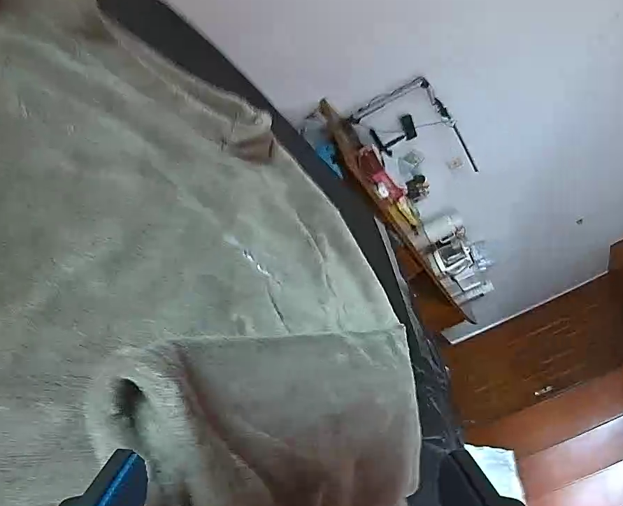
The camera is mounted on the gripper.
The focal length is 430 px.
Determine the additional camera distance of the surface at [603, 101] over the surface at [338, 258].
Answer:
Roughly 1.6 meters.
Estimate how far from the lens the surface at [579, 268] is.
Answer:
Looks like 3.8 meters.
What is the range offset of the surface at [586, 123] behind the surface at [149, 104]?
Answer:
Roughly 1.9 meters.
